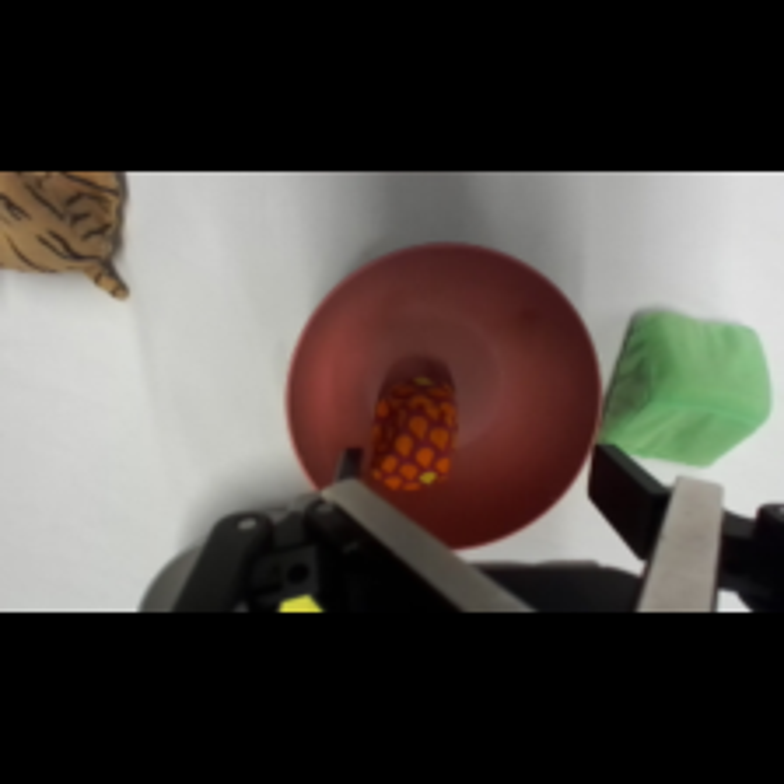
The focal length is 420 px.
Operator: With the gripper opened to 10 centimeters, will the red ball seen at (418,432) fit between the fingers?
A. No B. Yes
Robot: B. Yes
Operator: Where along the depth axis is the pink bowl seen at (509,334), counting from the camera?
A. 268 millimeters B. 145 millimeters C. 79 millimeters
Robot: A. 268 millimeters
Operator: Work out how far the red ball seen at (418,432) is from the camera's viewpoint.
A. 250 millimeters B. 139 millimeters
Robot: A. 250 millimeters
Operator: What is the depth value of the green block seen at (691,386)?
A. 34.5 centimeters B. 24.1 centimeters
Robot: B. 24.1 centimeters
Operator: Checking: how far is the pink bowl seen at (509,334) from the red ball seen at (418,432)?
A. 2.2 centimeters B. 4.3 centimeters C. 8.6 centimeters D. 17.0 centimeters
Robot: C. 8.6 centimeters
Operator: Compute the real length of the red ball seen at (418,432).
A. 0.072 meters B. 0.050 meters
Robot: A. 0.072 meters
